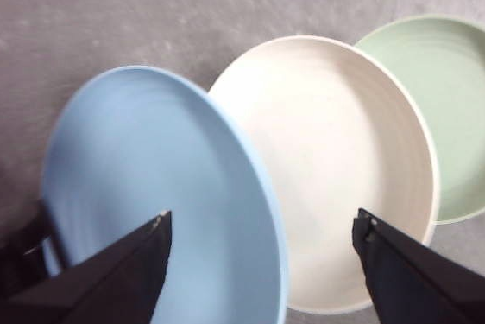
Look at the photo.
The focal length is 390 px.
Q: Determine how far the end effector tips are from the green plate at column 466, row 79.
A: about 32.9 centimetres
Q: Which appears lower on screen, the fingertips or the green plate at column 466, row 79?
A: the fingertips
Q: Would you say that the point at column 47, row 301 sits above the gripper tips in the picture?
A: no
